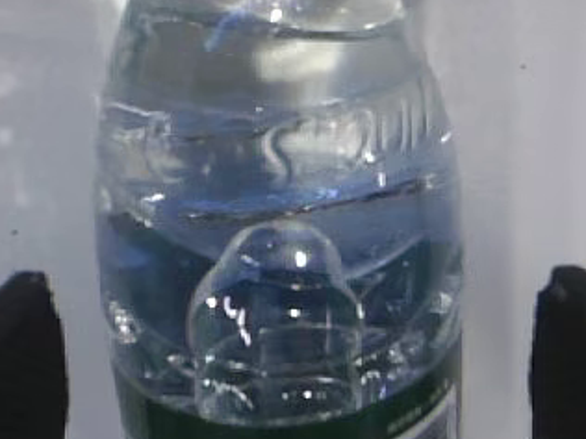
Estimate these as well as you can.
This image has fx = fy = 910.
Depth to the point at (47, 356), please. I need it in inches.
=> 4.5 inches
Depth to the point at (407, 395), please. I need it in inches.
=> 5.7 inches
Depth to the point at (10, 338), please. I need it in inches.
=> 4.0 inches
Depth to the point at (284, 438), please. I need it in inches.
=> 5.6 inches
